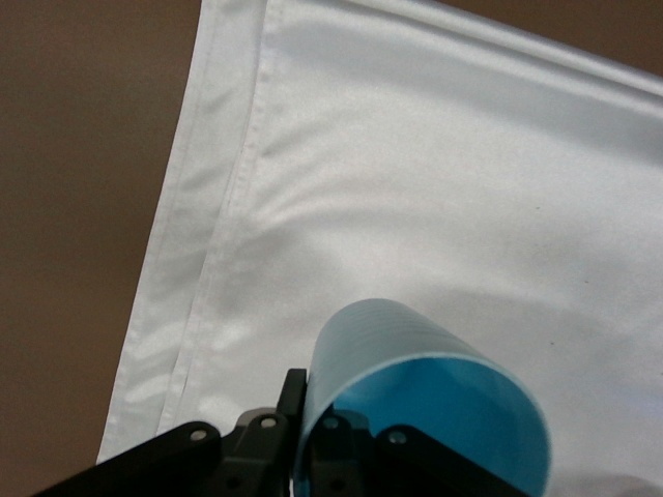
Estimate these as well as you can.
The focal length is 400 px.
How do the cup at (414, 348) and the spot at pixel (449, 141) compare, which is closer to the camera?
the cup at (414, 348)
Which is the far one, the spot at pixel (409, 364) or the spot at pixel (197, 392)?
the spot at pixel (197, 392)
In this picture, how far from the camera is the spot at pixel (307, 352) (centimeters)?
28.8 centimeters
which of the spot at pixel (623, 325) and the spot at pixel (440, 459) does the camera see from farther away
the spot at pixel (623, 325)
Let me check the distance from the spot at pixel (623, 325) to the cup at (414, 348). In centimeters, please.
22.4 centimeters
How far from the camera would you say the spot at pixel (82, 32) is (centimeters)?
25.7 centimeters
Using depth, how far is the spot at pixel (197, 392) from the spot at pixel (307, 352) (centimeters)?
9.1 centimeters
